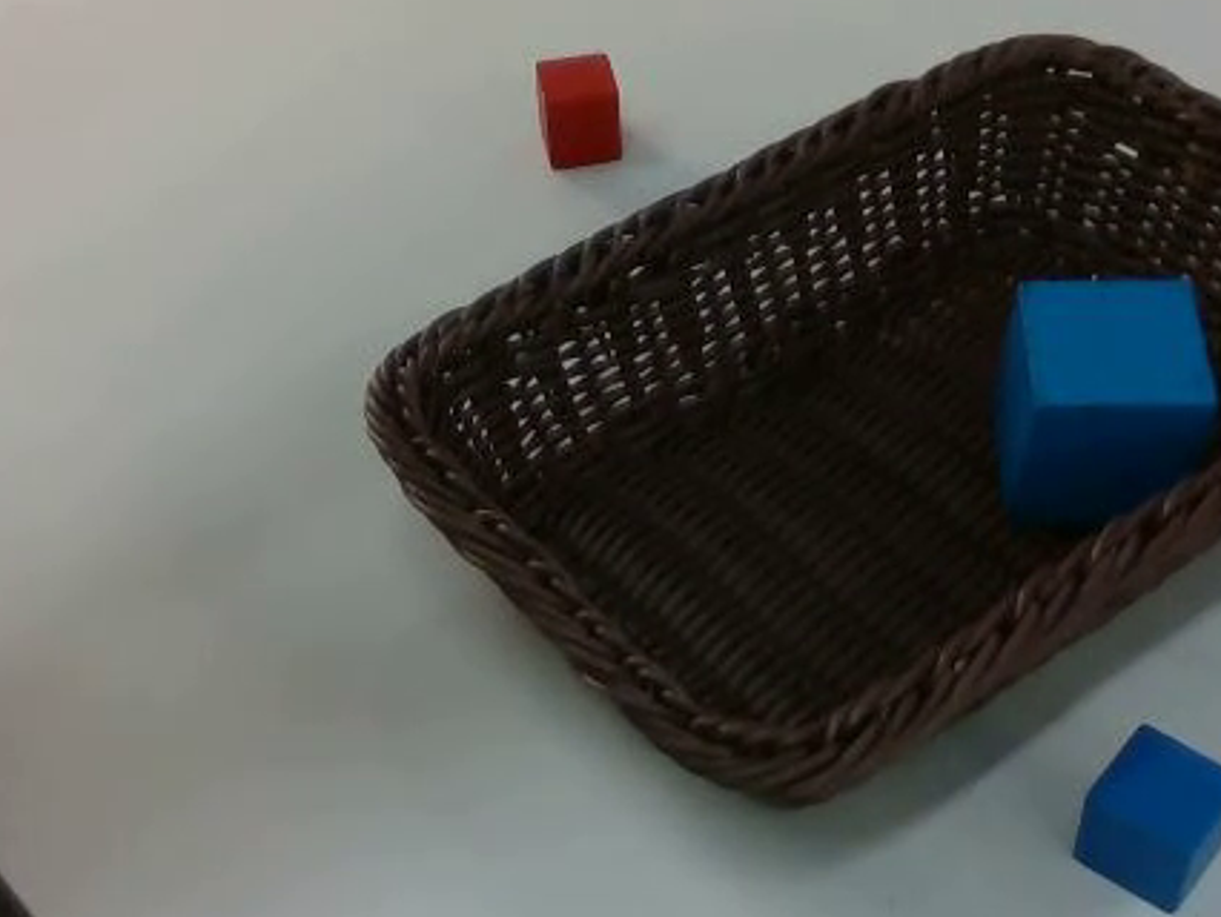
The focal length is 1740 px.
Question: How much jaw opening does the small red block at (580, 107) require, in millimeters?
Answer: 31 mm.

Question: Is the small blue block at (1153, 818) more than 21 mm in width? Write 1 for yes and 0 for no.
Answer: 1

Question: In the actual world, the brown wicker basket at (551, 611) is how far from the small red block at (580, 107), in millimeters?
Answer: 297 mm.

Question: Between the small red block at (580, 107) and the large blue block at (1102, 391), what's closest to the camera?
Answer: The large blue block.

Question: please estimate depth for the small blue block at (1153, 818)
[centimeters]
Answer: 43.5 cm.

